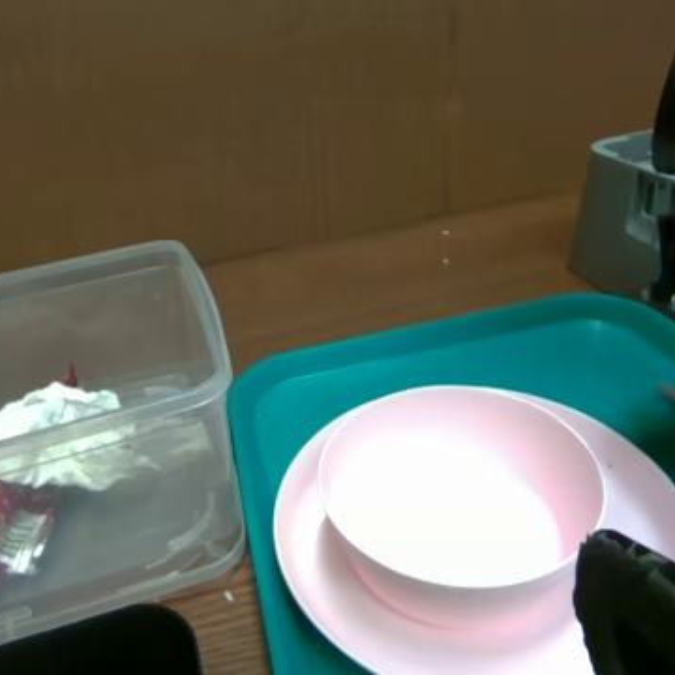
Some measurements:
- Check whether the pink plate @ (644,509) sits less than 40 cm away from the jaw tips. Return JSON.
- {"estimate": true}
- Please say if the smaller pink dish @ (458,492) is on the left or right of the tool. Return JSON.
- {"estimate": "right"}
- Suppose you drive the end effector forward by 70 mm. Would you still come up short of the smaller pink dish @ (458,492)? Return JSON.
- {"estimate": true}
